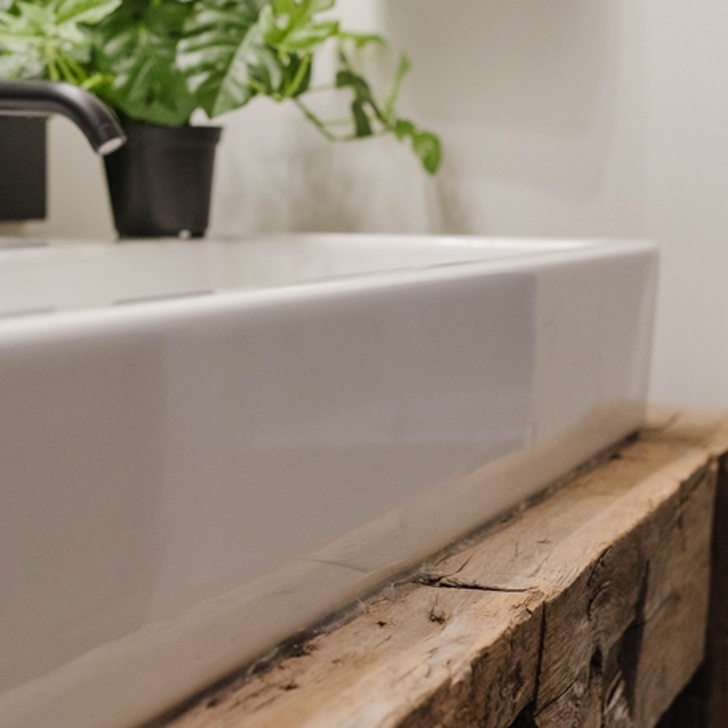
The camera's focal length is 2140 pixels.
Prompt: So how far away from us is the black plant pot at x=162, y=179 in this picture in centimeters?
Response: 179.3

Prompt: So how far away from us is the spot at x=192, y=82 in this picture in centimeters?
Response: 175.5

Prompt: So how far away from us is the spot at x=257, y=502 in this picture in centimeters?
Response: 114.5

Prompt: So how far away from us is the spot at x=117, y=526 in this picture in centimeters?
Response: 106.5

